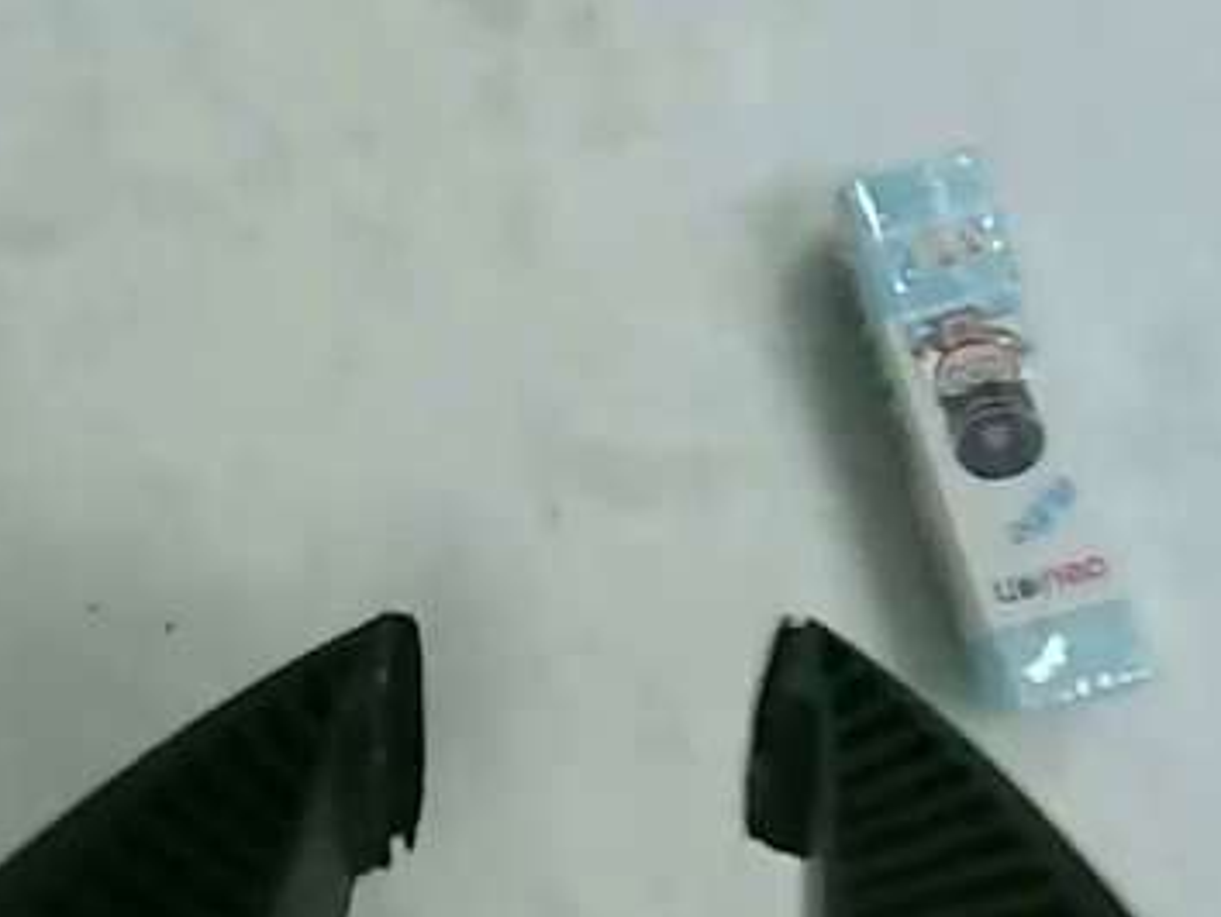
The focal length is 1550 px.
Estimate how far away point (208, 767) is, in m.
0.11
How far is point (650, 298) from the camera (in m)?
0.18
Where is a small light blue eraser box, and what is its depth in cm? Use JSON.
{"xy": [1012, 518], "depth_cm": 16.2}
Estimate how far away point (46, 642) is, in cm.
18.2
